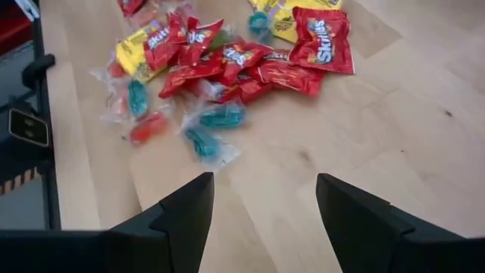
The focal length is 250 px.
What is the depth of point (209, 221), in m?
0.096
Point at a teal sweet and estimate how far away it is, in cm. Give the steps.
Location: (137, 90)
Edge pixels: (128, 99), (148, 99)
Size in the image = 148 - 128 = 20 px
Physical size ≈ 2.4 cm
Depth = focal length * physical size / size in the image = 250 * 2.4 / 20 = 30.0 cm
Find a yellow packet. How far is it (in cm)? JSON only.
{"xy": [276, 14], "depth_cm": 31.1}
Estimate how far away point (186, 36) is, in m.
0.304
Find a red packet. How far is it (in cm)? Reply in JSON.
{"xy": [320, 52], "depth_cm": 26.0}
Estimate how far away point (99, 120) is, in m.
0.312
